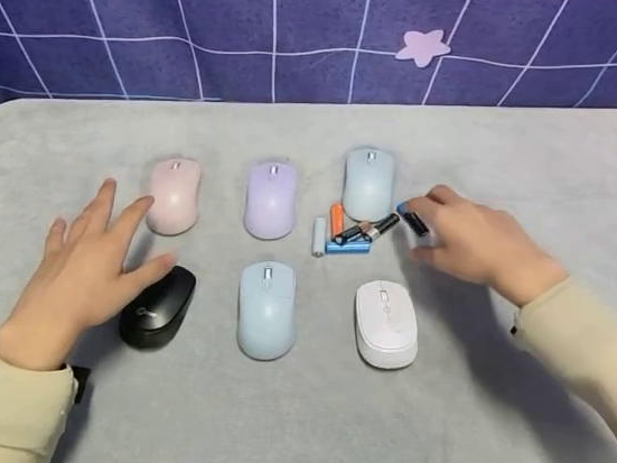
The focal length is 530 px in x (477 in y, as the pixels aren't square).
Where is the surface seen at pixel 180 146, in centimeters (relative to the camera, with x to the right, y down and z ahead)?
(-16.6, -12.1, 68.0)

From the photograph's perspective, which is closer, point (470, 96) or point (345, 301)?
point (345, 301)

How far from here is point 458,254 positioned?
46.9cm

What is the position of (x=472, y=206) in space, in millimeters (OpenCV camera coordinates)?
(152, -26, 497)

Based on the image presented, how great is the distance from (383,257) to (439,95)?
0.271 meters

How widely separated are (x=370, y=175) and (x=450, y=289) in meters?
0.168

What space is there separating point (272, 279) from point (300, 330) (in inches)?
2.52

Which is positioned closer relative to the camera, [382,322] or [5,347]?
[5,347]

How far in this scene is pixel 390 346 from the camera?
52.7cm

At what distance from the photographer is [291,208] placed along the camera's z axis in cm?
61.4

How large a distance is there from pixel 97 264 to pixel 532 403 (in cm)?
41.9

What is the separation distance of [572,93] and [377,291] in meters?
0.410

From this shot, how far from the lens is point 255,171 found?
0.628 m

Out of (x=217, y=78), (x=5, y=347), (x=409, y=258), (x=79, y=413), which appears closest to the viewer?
(x=5, y=347)

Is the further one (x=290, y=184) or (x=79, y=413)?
(x=290, y=184)

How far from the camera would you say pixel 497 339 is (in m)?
0.562

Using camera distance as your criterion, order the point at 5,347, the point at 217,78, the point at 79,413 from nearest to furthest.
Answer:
the point at 5,347 < the point at 79,413 < the point at 217,78

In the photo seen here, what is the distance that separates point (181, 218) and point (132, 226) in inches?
5.15

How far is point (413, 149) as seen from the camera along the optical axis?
0.678 m

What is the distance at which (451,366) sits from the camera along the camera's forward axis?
1.775 feet

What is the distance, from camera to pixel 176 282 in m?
0.567

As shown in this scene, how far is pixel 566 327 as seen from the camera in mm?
405

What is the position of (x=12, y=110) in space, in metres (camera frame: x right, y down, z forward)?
(-0.400, -0.181, 0.706)
